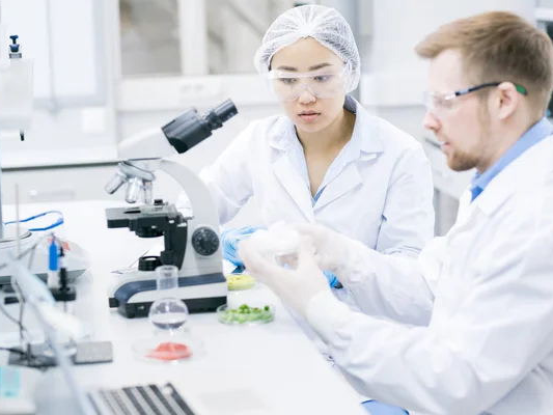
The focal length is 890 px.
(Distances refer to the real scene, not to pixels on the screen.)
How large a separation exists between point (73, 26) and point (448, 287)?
2.92 metres

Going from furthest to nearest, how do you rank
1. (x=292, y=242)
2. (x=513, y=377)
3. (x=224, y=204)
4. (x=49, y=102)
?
(x=49, y=102) → (x=224, y=204) → (x=292, y=242) → (x=513, y=377)

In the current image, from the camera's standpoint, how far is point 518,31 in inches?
60.6

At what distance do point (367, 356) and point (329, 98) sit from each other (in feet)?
3.16

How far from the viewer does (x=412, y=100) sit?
14.1 feet

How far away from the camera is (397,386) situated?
1505 mm

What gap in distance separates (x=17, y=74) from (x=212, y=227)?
1.68 feet

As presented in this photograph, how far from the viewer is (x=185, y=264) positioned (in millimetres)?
1907

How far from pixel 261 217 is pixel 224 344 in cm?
91

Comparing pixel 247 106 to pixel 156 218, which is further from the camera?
pixel 247 106

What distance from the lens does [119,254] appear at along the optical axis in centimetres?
235

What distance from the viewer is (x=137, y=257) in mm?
2312

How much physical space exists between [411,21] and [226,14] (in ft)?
3.74

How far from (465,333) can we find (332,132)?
43.1 inches

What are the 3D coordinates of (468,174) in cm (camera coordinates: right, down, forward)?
(81, -14, 373)

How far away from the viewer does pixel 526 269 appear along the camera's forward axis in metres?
1.41

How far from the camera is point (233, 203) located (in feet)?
8.52

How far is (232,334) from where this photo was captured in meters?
1.73

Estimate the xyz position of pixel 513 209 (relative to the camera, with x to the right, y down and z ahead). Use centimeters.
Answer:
(40, 0, 150)

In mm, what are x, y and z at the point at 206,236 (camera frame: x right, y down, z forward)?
(-149, 61, 1910)

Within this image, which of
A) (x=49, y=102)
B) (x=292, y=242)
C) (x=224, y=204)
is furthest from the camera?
(x=49, y=102)

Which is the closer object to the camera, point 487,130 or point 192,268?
point 487,130

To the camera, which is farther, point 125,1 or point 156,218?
point 125,1
